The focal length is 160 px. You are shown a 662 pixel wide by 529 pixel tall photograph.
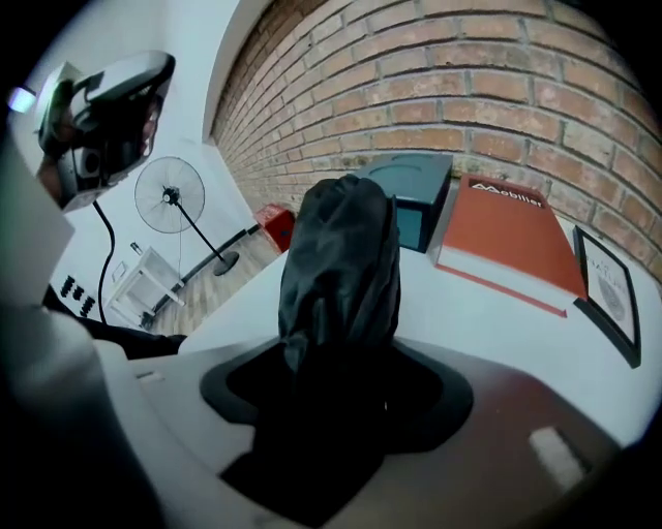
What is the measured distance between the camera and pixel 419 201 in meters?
0.139

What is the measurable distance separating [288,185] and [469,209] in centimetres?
90.3

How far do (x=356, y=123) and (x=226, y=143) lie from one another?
1568 millimetres

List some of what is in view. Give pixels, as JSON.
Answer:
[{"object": "umbrella", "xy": [341, 265]}]

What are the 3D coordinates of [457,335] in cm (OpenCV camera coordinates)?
(10.6, 6.4, 10.7)

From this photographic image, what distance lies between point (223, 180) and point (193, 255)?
1154 mm

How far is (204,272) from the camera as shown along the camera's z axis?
1847 millimetres

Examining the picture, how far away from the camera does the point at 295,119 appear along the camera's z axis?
46.8 cm

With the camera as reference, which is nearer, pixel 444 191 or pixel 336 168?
pixel 444 191

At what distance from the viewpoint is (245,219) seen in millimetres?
2118

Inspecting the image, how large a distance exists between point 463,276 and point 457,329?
2.35 inches

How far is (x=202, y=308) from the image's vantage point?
1330 millimetres

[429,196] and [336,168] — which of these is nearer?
[429,196]

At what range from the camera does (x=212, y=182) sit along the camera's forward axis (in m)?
1.613

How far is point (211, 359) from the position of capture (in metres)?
0.147

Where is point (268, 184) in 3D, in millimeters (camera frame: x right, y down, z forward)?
(-495, -572, 1031)

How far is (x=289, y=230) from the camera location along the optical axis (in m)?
1.090

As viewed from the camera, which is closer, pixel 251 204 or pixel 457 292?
pixel 457 292
